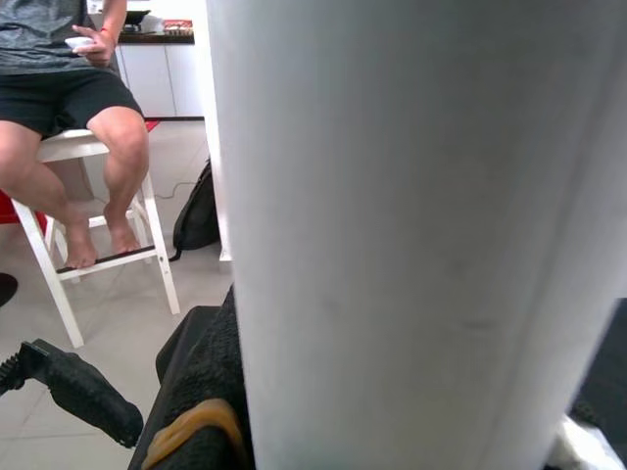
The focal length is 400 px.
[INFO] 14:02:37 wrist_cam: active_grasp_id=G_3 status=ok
1. Need to know if the seated person seen at (68, 98) is further from the camera than the surface at (246, 126). Write 1 for yes and 0 for no.
1
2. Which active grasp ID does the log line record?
The active grasp ID is G_3.
3. Distance of the surface at (218, 329) from the lens (cm)?
7.3
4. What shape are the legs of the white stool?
Long, straight and slanted
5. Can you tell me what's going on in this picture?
A large smooth grey object blocks much of the view, while a barefoot person in black shorts sits on a white stool in a tiled room with a black bag on the floor behind.
6. Need depth of the surface at (424, 113) from the camera. In cm, please.
4.3
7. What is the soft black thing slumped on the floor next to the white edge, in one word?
Backpack
8. Tell me the distance from the viewpoint to the surface at (433, 418). In cm, please.
6.0
